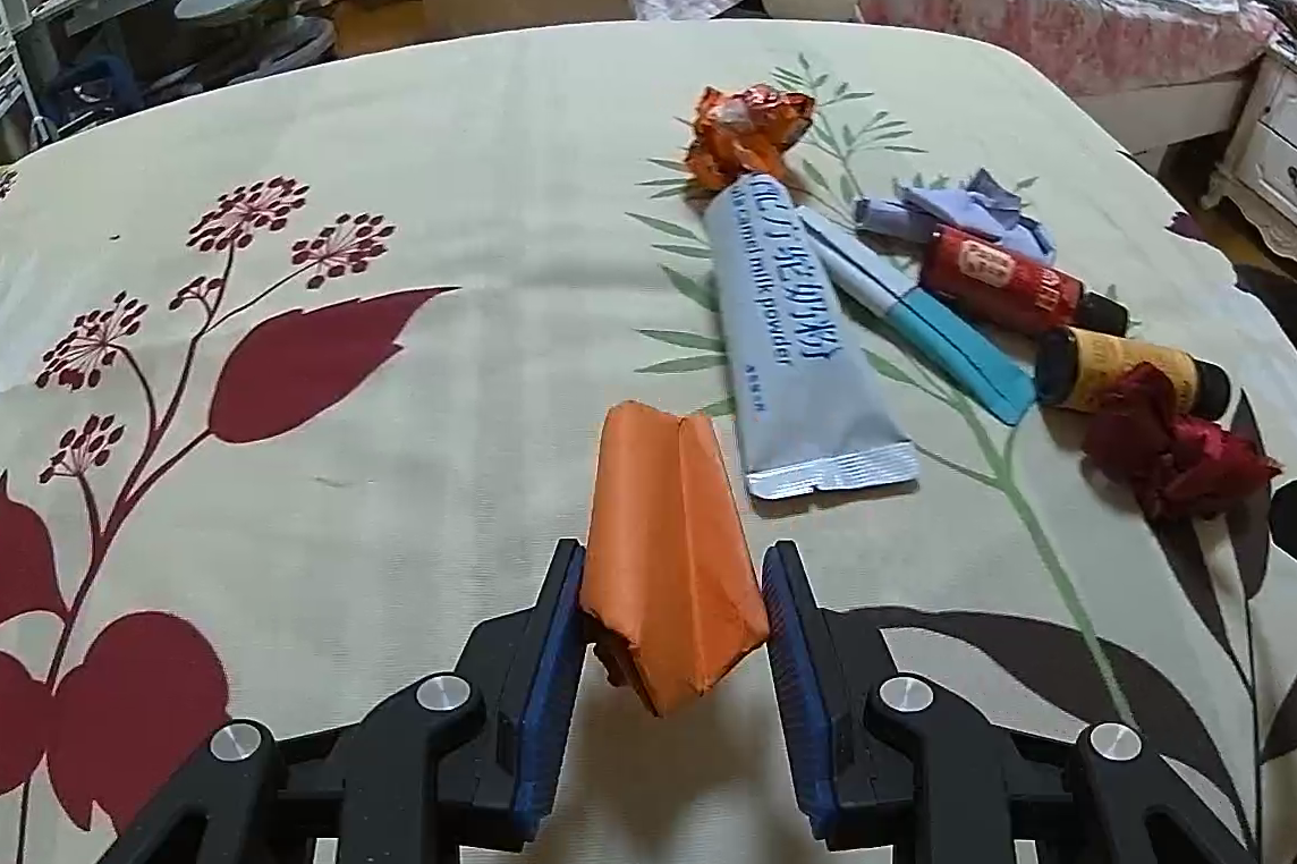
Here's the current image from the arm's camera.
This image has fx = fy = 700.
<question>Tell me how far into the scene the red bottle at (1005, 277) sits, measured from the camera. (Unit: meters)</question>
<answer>About 0.195 m from the camera.</answer>
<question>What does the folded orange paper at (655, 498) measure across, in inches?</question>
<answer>I'd say 1.1 in.</answer>
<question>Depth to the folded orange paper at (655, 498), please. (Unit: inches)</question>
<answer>Its depth is about 4.5 in.</answer>
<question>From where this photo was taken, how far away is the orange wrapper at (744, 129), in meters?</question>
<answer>0.221 m from the camera.</answer>
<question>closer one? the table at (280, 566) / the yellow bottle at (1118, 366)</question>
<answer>The table is nearer the lens.</answer>
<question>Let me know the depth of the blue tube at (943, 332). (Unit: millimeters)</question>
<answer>Looks like 194 mm.</answer>
